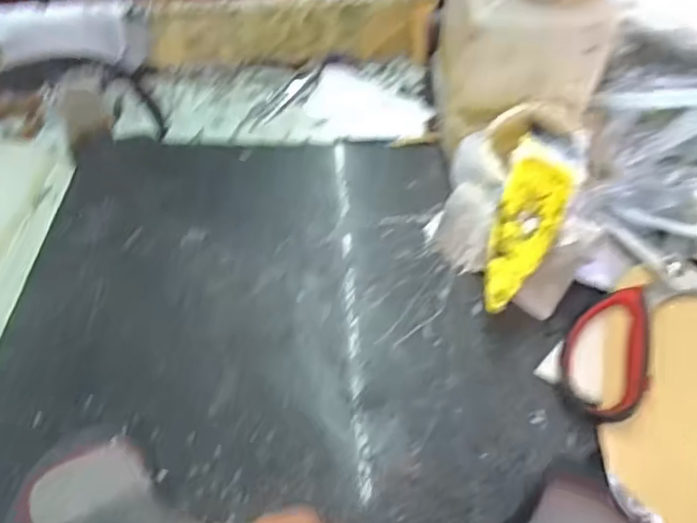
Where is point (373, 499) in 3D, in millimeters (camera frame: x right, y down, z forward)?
(13, 130, 319)

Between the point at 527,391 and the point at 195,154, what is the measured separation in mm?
307

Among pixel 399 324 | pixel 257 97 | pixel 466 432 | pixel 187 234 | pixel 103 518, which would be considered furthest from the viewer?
pixel 257 97

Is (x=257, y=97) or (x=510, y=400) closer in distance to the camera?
(x=510, y=400)

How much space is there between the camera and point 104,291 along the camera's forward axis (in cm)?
38.3

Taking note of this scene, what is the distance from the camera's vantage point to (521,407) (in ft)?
1.13

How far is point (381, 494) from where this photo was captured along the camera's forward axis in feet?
1.05

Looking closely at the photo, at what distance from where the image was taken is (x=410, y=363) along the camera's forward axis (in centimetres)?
36.1

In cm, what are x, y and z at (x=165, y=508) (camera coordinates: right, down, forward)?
(-10.0, 13.4, 31.0)

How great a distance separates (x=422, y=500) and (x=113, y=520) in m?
0.17

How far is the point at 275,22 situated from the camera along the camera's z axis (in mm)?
504

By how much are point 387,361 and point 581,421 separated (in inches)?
4.55

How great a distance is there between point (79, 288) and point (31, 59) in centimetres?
28.6

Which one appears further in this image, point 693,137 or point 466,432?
point 693,137

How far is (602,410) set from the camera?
0.34 metres

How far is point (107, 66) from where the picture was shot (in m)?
0.53

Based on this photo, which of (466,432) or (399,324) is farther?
(399,324)

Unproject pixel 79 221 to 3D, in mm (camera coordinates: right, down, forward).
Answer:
(-208, -31, 414)

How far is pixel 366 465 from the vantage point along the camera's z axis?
0.33 m

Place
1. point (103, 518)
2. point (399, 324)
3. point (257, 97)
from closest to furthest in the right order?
point (103, 518), point (399, 324), point (257, 97)

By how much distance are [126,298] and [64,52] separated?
0.30 metres

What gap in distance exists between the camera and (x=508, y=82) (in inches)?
15.25

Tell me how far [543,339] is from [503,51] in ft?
0.64
